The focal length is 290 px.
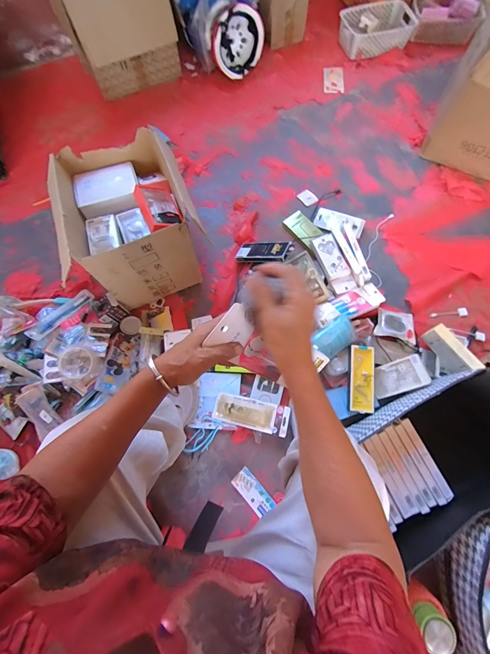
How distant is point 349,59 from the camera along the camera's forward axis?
50.33 inches

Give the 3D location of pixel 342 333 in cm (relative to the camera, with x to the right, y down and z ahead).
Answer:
(27.0, 1.7, 79.9)

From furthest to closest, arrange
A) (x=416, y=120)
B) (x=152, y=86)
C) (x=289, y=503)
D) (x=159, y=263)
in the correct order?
(x=152, y=86), (x=416, y=120), (x=159, y=263), (x=289, y=503)

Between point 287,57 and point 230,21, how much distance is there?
28.5cm

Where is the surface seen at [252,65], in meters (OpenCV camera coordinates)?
(0.034, -1.158, 1.272)

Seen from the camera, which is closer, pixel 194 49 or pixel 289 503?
pixel 289 503

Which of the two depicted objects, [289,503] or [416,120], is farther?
[416,120]

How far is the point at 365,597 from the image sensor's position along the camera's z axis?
0.215 meters

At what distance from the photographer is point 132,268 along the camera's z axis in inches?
29.26

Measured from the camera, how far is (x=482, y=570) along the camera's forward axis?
542 mm

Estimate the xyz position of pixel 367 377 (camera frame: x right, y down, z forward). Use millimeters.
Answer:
(330, 137, 773)

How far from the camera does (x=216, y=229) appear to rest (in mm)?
1008

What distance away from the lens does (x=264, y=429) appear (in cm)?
77.2

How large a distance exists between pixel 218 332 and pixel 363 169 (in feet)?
3.479

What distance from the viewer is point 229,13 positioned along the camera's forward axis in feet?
3.714

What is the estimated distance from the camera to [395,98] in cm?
120.8

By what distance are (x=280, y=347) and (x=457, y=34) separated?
1.829m

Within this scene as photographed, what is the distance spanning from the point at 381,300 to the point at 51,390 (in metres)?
0.947

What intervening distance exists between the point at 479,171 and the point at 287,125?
733 mm

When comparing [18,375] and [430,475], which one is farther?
[18,375]

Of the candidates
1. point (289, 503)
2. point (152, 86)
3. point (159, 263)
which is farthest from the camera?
point (152, 86)

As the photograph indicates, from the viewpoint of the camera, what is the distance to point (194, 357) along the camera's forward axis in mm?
342

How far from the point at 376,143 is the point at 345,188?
270 mm
